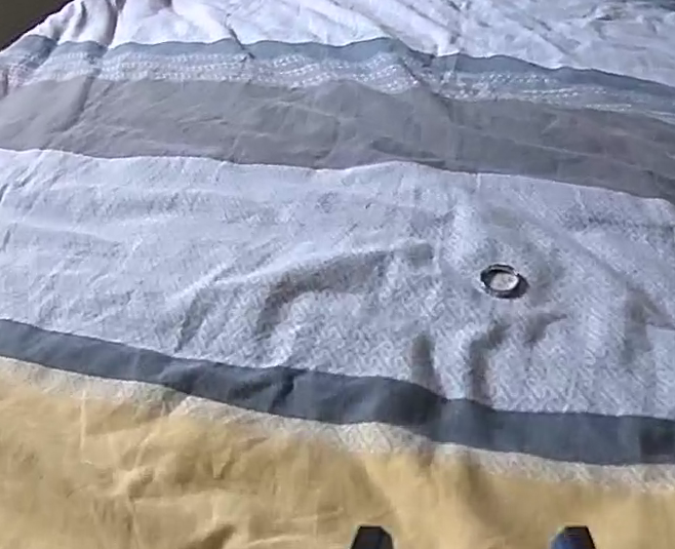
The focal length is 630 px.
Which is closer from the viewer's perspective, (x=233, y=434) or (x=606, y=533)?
(x=606, y=533)

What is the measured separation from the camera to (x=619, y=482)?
0.723 feet

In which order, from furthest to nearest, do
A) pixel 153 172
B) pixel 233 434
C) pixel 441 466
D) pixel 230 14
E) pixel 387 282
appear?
pixel 230 14 → pixel 153 172 → pixel 387 282 → pixel 233 434 → pixel 441 466

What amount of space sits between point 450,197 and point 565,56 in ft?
1.07

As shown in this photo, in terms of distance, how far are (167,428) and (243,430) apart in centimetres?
3.6

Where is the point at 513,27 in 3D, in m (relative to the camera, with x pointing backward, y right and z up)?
(-0.675, 0.188, 0.293)

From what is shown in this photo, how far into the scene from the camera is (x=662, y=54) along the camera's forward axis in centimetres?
62.5

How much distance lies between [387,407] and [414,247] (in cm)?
10.9

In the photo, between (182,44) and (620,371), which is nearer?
(620,371)

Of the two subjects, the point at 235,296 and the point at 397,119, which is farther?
the point at 397,119

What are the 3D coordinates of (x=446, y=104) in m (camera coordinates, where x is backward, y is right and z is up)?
(-0.499, 0.084, 0.140)

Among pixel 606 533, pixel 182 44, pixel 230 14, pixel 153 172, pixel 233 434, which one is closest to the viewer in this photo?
pixel 606 533

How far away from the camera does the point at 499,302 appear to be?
0.30m

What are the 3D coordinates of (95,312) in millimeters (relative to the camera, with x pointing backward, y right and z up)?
(-333, -135, -16)

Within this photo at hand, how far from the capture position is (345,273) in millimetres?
332

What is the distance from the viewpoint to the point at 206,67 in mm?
622

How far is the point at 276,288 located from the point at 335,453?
105mm

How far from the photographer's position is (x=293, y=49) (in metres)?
0.64

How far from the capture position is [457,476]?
23.4 cm

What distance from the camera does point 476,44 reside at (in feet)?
2.04

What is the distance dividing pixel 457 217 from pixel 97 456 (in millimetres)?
233

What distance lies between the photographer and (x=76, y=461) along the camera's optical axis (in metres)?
0.26

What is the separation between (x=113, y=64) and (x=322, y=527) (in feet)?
1.99
